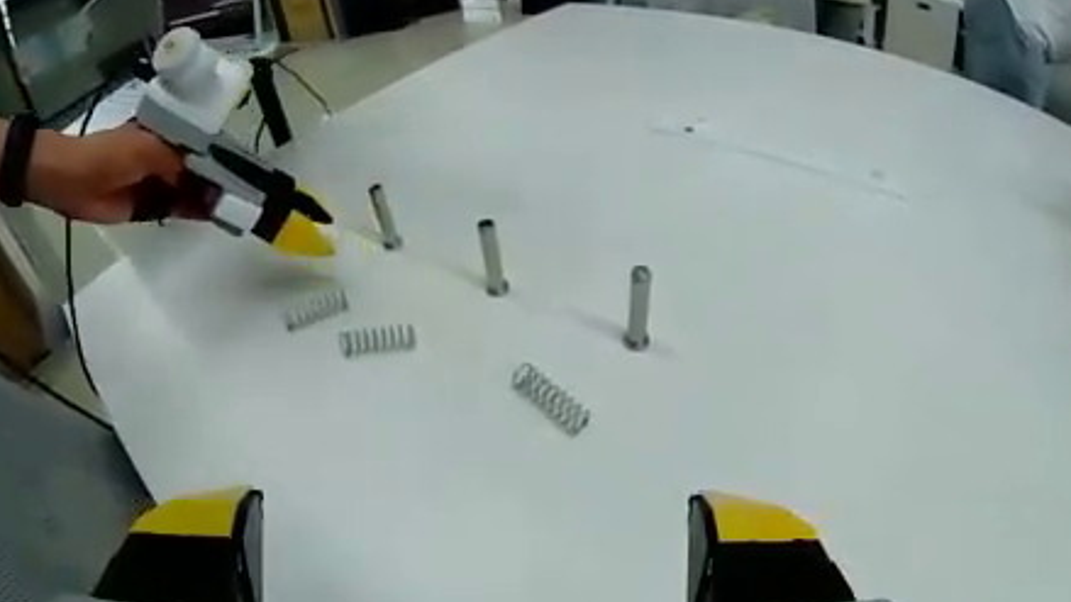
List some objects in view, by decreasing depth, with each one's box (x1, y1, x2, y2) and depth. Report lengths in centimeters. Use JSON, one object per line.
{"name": "metal spring", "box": [285, 288, 349, 331], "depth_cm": 38.7}
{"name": "metal cylindrical pin", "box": [478, 219, 510, 297], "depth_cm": 36.0}
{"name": "metal spring", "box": [339, 324, 417, 358], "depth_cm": 34.8}
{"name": "metal cylindrical pin", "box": [625, 266, 651, 351], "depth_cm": 27.5}
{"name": "metal spring", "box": [512, 363, 590, 436], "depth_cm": 27.0}

